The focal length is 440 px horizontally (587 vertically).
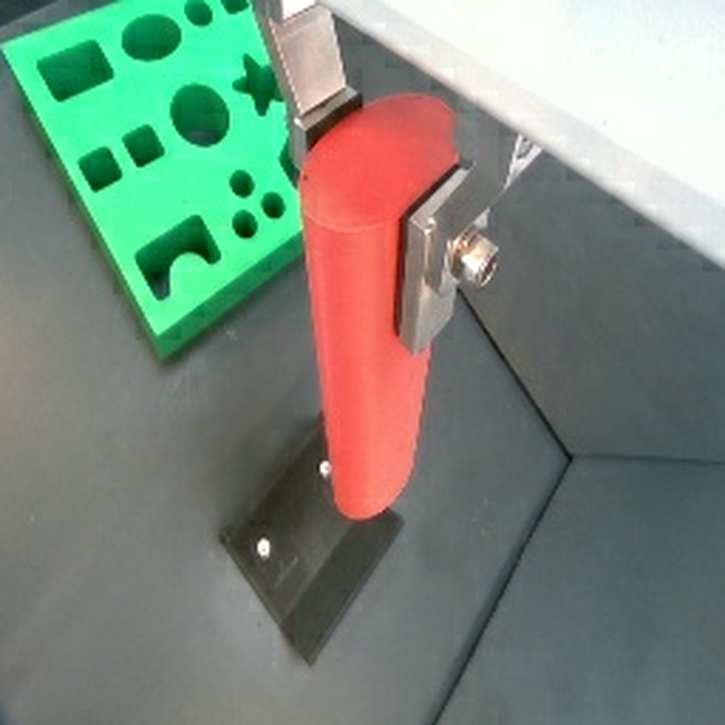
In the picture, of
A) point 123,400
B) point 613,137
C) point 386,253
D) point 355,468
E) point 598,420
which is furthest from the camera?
point 598,420

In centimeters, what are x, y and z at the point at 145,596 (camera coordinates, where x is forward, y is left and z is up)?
(35.0, 16.6, -14.0)

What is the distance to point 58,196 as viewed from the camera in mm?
397

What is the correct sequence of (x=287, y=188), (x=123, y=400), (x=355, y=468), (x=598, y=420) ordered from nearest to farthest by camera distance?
(x=355, y=468)
(x=123, y=400)
(x=287, y=188)
(x=598, y=420)

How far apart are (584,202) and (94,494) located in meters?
0.502

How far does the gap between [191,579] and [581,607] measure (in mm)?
357

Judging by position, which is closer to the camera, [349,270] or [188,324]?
[349,270]

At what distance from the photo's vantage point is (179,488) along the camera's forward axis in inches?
14.80

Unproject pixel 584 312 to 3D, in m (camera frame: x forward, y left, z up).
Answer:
(0.474, -0.249, 0.040)

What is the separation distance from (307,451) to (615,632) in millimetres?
306

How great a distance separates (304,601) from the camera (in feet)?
1.237

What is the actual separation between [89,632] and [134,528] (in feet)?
0.206

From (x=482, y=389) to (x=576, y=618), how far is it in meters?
0.191

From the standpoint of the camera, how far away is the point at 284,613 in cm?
37.4

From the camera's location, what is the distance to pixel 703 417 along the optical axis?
0.454 m

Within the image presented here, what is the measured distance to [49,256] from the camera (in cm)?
38.3

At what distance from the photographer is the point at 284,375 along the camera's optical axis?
42.8 centimetres

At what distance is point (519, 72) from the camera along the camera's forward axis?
0.227 ft

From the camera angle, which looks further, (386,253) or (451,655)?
(451,655)

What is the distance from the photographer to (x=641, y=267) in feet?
1.467

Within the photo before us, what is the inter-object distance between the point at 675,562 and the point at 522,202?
0.305 metres

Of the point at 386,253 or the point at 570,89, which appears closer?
the point at 570,89

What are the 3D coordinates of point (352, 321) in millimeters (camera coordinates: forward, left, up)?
(136, 0, 9)
